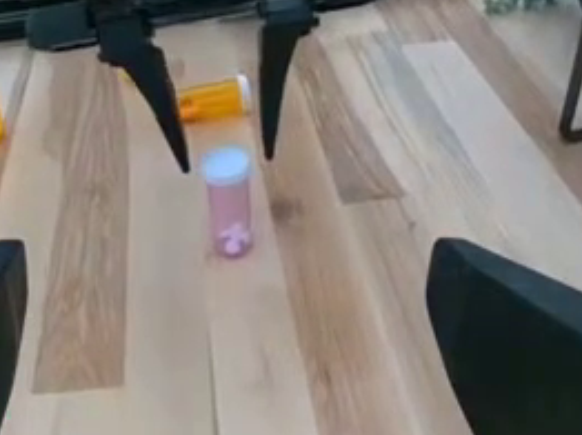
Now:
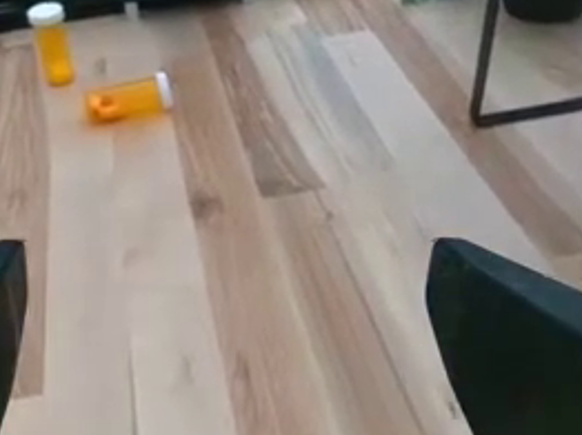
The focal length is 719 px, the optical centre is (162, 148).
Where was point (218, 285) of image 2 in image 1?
[299, 287]
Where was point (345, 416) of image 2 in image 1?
[429, 425]
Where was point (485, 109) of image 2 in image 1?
[577, 124]
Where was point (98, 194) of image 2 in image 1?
[178, 192]
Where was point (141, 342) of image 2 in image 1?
[221, 340]
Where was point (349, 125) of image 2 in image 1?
[432, 134]
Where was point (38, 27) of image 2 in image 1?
hidden
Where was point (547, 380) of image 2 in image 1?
on the gripper
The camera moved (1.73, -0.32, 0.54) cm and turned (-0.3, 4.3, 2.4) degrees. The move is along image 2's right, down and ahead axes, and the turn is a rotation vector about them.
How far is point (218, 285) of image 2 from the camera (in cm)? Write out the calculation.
In image 1: (299, 287)
Lens distortion: small
Corrected for the turn = (299, 287) rotated by (0.3, -4.3, -2.4) degrees = (249, 277)
Parallax in x = 249 - 218 = 31 px
Pixels from centre = 249 - 162 = 87 px
Depth = (focal length * move right - pixels from centre * move ahead) / parallax = (719 * 1.73 - 87 * 0.54) / 31 = (1243.87 - 46.98) / 31 = 1196.89 / 31 = 38.6 cm
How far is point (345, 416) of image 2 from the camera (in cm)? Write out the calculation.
In image 1: (429, 425)
Lens distortion: small
Corrected for the turn = (429, 425) rotated by (0.3, -4.3, -2.4) degrees = (380, 404)
Parallax in x = 380 - 345 = 35 px
Pixels from centre = 380 - 162 = 218 px
Depth = (focal length * move right - pixels from centre * move ahead) / parallax = (719 * 1.73 - 218 * 0.54) / 35 = (1243.87 - 117.72) / 35 = 1126.15 / 35 = 32.2 cm
